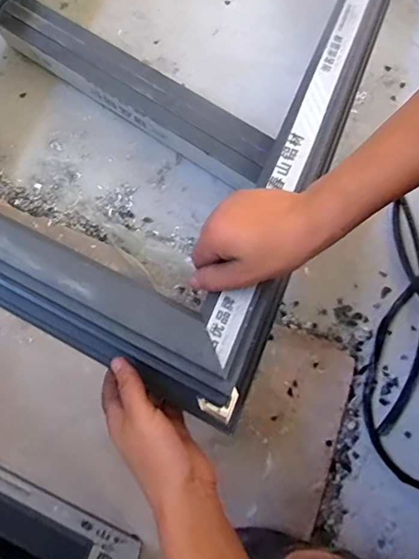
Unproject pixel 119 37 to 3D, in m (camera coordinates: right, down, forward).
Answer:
(-0.138, -0.376, 0.645)

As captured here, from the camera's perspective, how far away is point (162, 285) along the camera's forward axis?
57.8 cm

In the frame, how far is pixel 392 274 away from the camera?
62.2cm

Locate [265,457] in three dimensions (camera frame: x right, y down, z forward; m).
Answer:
(0.054, 0.184, 0.566)

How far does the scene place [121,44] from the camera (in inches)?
25.40

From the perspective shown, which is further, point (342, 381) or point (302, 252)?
point (342, 381)

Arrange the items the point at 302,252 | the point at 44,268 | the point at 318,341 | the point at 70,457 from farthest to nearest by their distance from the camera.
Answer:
the point at 318,341 > the point at 70,457 > the point at 44,268 > the point at 302,252

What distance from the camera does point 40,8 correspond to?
0.551m

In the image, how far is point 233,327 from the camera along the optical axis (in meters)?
0.404

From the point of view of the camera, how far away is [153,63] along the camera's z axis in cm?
63.9

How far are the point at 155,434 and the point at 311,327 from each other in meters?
0.283

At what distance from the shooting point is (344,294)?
618mm

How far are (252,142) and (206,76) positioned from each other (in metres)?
0.172

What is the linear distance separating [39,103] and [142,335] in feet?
1.372

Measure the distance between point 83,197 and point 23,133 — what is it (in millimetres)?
137

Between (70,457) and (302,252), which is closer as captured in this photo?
(302,252)

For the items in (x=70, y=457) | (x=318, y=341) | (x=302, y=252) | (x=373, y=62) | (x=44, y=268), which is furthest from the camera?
(x=373, y=62)

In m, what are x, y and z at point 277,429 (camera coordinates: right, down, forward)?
(0.069, 0.157, 0.572)

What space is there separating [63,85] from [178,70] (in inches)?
6.87

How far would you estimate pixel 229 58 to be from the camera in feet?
2.111

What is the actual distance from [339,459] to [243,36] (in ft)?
1.846

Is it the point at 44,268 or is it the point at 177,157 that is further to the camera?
the point at 177,157

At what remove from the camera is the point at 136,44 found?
2.113 ft
